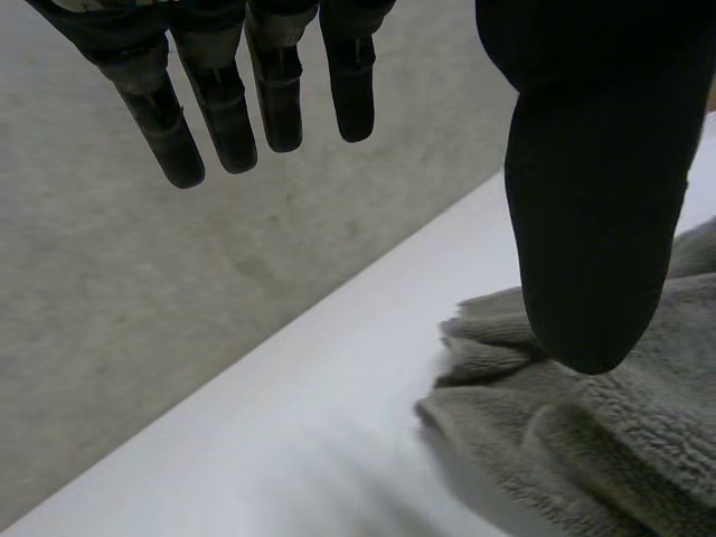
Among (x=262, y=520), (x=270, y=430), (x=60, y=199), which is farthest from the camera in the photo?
(x=60, y=199)

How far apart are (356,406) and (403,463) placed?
3.81 inches

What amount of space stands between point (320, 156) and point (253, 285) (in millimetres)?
234

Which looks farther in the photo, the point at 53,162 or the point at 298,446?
the point at 53,162

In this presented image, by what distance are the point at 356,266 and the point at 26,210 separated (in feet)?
1.51

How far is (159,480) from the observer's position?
458mm

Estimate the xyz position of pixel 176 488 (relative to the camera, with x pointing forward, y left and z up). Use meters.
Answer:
(0.432, 0.181, -0.214)

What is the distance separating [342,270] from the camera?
0.74m

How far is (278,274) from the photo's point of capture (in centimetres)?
68.2

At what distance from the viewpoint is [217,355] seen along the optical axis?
2.104 ft

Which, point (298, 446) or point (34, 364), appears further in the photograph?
point (34, 364)

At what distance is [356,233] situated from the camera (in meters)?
0.75

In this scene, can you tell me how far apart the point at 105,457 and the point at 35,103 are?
1.482ft

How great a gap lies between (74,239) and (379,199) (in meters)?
0.46

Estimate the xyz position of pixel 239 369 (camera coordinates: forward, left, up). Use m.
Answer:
(0.621, 0.169, -0.138)

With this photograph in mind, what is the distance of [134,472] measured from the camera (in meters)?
0.50

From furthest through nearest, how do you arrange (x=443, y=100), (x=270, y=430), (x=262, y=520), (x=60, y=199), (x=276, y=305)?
(x=443, y=100) > (x=276, y=305) > (x=60, y=199) > (x=270, y=430) > (x=262, y=520)

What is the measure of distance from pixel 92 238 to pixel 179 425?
26.3 cm

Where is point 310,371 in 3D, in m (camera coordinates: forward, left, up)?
(0.513, 0.057, -0.116)

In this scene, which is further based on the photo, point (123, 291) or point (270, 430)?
point (123, 291)

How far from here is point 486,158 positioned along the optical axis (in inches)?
35.07

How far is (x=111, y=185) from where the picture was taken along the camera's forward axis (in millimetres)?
565

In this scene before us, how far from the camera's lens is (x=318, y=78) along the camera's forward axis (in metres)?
0.70
